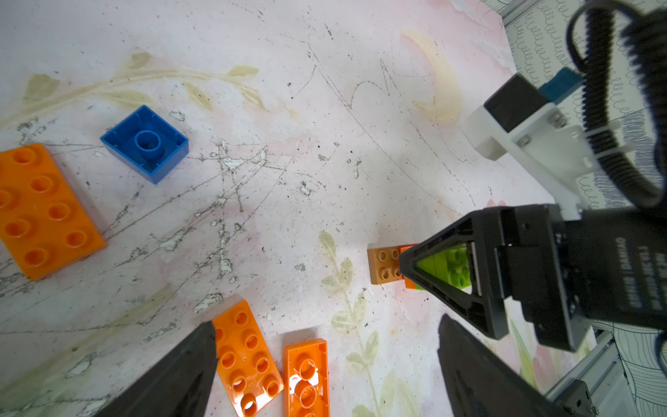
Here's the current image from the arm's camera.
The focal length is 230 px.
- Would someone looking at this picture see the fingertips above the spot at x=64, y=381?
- Yes.
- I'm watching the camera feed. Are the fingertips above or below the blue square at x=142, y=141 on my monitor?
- Below.
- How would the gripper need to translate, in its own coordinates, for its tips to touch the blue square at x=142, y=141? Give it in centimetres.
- Left 11.8 cm, up 5.4 cm and forward 8.6 cm.
